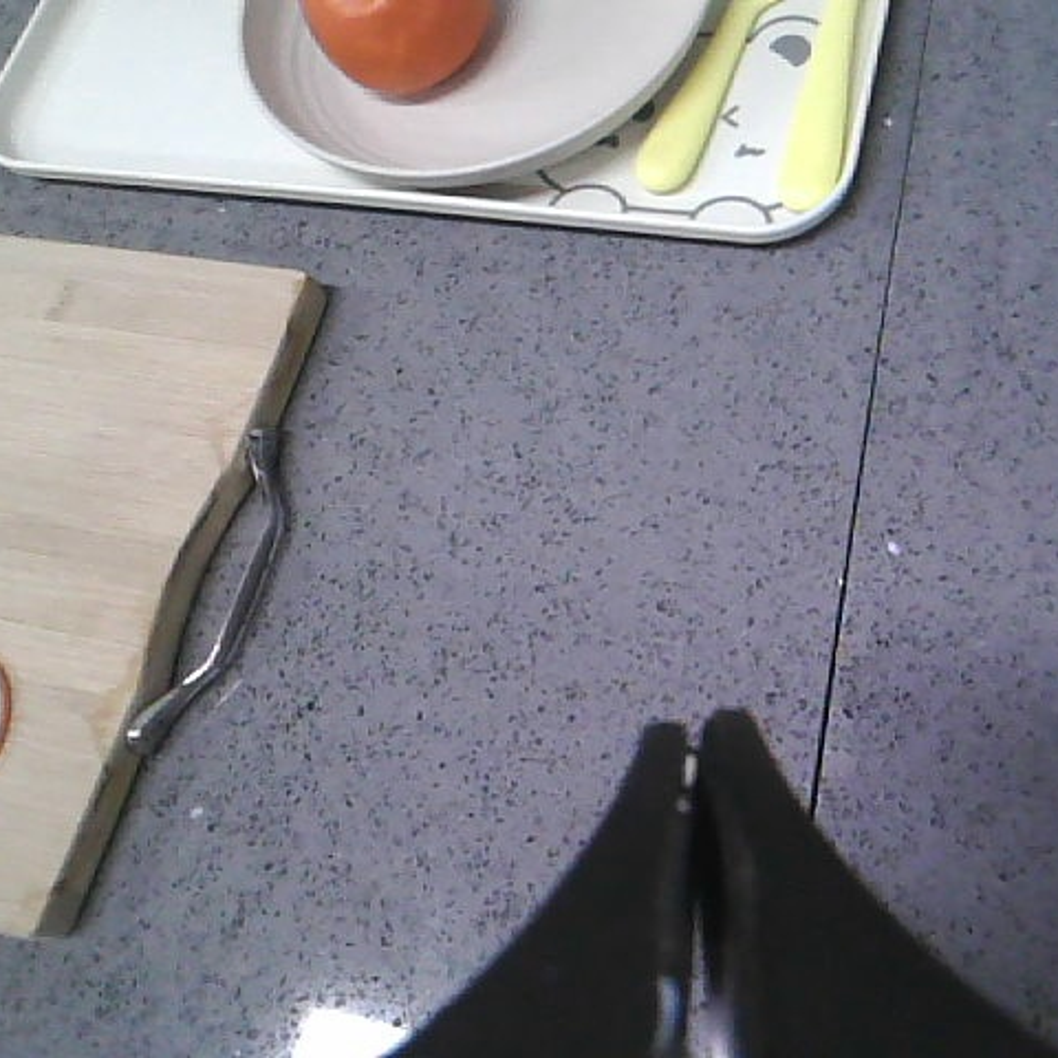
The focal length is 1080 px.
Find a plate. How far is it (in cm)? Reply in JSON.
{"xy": [558, 76], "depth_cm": 44.1}
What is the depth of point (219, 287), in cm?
40.9
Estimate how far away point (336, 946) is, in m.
0.325
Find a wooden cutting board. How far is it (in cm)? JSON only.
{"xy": [137, 362], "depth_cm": 40.1}
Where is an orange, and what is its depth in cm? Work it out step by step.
Location: (397, 45)
Edges: (322, 48), (474, 48)
Size in pixels = 474 - 322 = 152 px
True size ~ 5.7 cm
Depth = focal length * true size / size in pixels = 1080 * 5.7 / 152 = 40.5 cm
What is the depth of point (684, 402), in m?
0.378
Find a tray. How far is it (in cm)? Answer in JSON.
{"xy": [113, 89], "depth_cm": 47.6}
